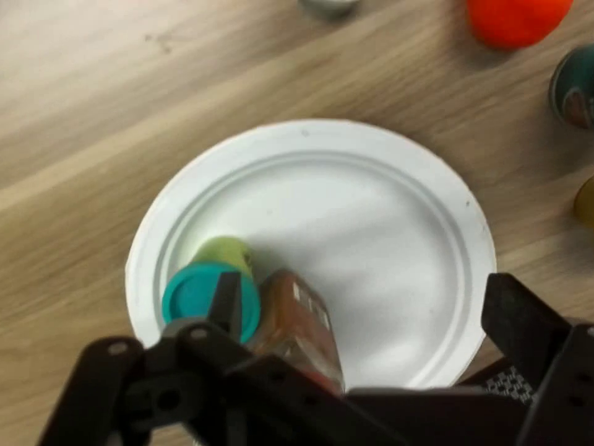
<question>Given the surface at (67, 186) and the orange-red ball at (518, 19), return the one farther from the camera.</question>
<answer>surface at (67, 186)</answer>
<question>what's the real distance the white plate at (388, 217) to the orange-red ball at (518, 19)
Measure in m. A rough figure will do. Just the number.</question>
<answer>0.12</answer>
<question>What's the range from the camera to the white plate at (388, 217) in m? A rough figure will do. Just the number.</question>
<answer>0.27</answer>
<question>Give me the depth of the surface at (505, 344). Measure in m. A rough figure will do. Just the number.</question>
<answer>0.15</answer>
<question>How far away from the viewer does the surface at (298, 126) sit in m? A rough figure will do. Just the number.</question>
<answer>0.23</answer>
<question>I'm trying to figure out if the surface at (234, 357) or the surface at (496, 324) is closer to the camera. Which?</question>
<answer>surface at (234, 357)</answer>
<question>More than 0.1m between the camera and the surface at (86, 329)?</question>
<answer>yes</answer>
